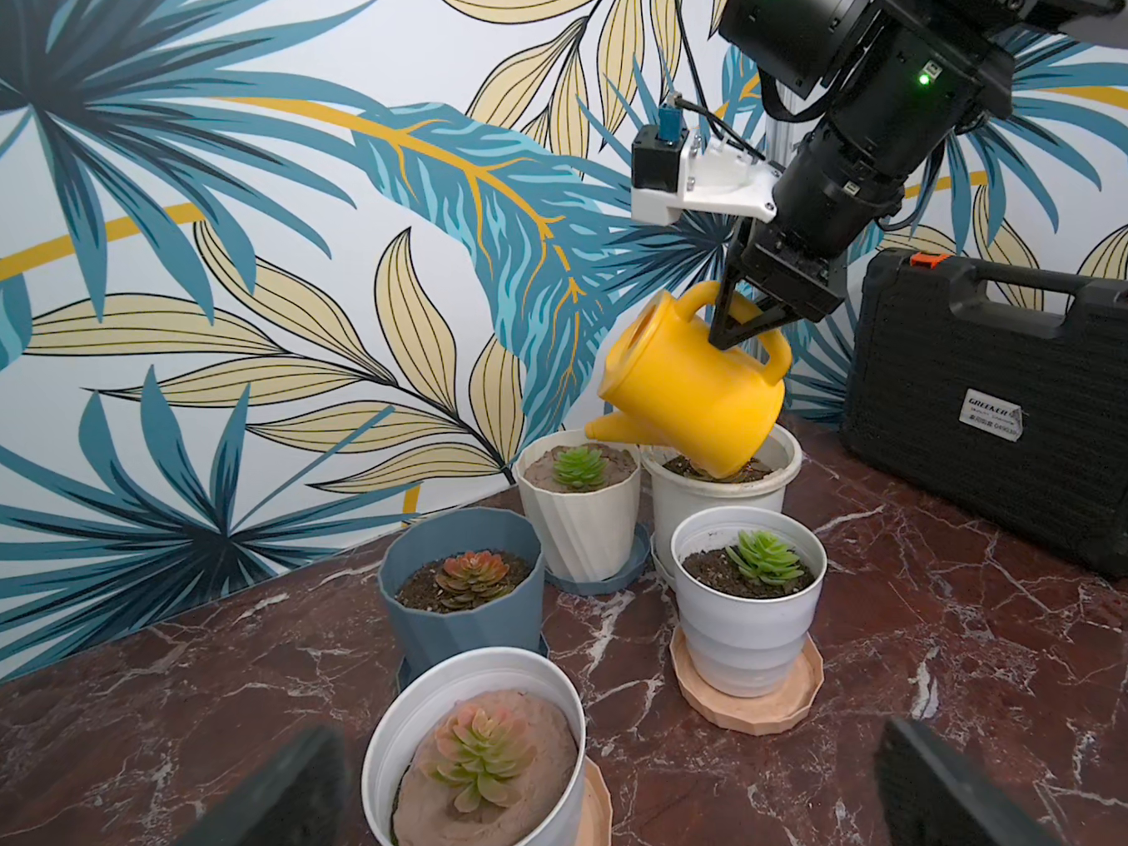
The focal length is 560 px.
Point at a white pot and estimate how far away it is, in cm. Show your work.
Pixel: (747, 634)
Endpoints: (677, 601), (817, 601)
Span in pixels = 817 - 677 = 140 px
Physical span ≈ 11.0 cm
Depth = focal length × physical span / span in pixels = 560 × 11.0 / 140 = 44.0 cm
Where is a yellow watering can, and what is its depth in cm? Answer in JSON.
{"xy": [697, 399], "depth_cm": 41.5}
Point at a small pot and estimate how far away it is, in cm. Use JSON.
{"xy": [503, 624], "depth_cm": 43.6}
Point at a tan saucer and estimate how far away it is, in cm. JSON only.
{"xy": [763, 714], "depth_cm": 47.0}
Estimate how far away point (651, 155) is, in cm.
33.3
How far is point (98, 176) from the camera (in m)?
0.486
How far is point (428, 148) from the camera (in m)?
0.639
